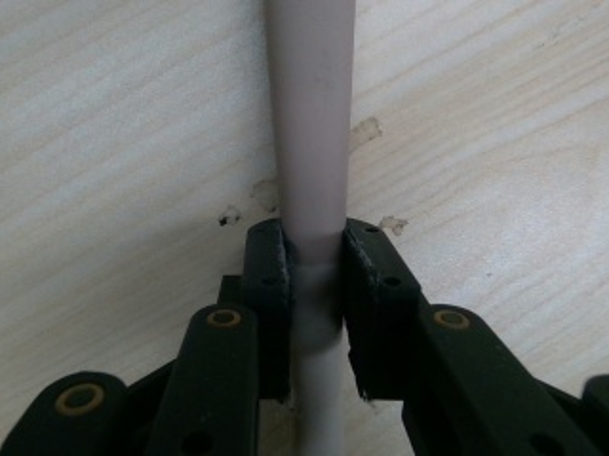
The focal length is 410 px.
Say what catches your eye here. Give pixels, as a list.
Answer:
- pale handle [311,114]

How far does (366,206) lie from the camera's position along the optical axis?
0.115 metres

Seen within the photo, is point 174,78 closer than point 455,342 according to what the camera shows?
No

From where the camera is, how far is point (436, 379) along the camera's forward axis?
65 millimetres

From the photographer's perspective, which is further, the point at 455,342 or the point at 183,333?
the point at 183,333

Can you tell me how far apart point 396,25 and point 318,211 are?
6.3cm

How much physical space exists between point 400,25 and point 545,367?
0.107 metres

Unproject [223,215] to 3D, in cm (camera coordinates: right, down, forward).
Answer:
(-2.2, -0.3, 11.1)

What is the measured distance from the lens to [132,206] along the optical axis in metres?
0.108

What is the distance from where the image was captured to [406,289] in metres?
0.074

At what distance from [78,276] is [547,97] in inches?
5.44

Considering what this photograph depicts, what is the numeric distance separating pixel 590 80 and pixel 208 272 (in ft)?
0.392

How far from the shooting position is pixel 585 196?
0.405 feet

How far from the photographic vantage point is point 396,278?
7.6 cm

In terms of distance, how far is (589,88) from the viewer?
12.1cm

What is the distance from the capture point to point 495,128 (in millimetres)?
119

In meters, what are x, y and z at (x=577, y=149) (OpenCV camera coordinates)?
(0.077, -0.022, 0.122)

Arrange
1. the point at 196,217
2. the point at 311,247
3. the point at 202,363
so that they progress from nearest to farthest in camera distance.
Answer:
the point at 202,363, the point at 311,247, the point at 196,217
